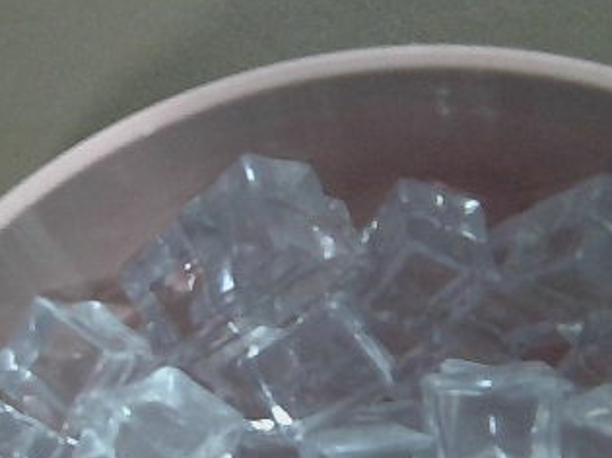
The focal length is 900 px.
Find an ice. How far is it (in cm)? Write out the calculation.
Position in the image: (494, 418)
Endpoints: (436, 437), (556, 437)
Apparent size = 556 - 436 = 120 px
Real size: about 2.2 cm
Distance from the camera = focal length * real size / apparent size = 900 * 2.2 / 120 = 16.5 cm
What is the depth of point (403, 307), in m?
0.178
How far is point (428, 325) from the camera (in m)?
0.179
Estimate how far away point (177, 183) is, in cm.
15.8
